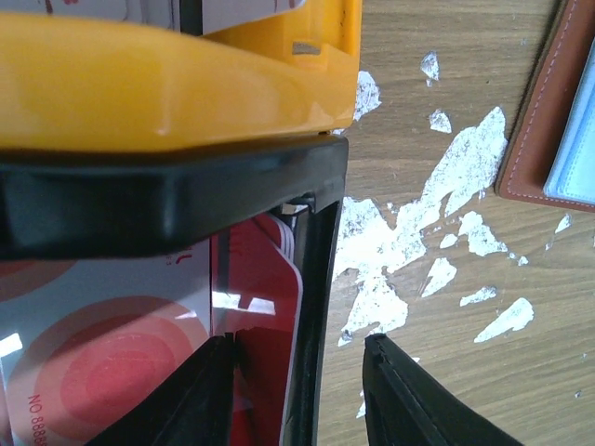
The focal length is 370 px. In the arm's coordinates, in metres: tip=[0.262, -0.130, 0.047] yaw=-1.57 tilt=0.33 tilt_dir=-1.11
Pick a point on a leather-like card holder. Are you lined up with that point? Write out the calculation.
Leather-like card holder: at (546, 106)
Spot straight below the gripper: (297, 353)
Error right in the image ≈ 0.105 m
Error up in the image ≈ 0.063 m
Image right, in the arm's axes = (cos(yaw), sin(yaw)) = (cos(-1.57), sin(-1.57)) = (0.001, -1.000)
Image up, in the arm's axes = (-sin(yaw), cos(yaw)) = (1.000, 0.001)
Move = error right × image right + error up × image up = 0.105 × (0.001, -1.000) + 0.063 × (1.000, 0.001) = (0.063, -0.105) m
New position = tip + move = (0.262, -0.130) + (0.063, -0.105) = (0.325, -0.235) m
Distance to move = √(0.063² + (-0.105)²) = 0.122 m
Lined up (within 0.02 m)? 0.122 ≥ 0.02, so no
